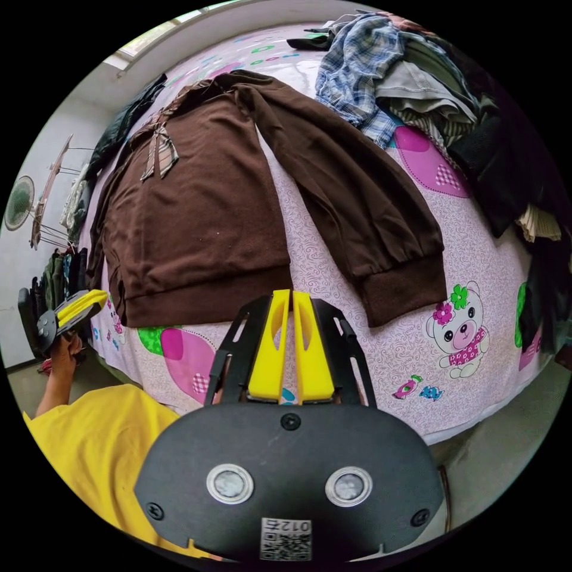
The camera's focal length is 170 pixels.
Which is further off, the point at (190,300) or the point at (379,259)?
point at (190,300)
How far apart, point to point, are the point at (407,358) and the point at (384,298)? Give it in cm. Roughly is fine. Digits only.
10
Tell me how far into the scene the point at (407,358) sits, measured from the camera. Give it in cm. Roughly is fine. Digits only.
19
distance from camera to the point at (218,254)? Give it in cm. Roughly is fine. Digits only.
23
